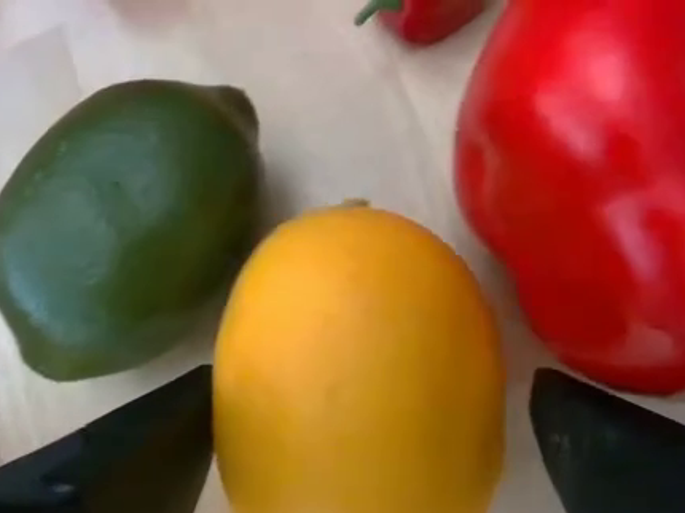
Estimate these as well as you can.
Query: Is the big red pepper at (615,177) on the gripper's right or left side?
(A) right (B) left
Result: (A)
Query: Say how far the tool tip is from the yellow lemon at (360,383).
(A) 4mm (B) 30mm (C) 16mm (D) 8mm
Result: (B)
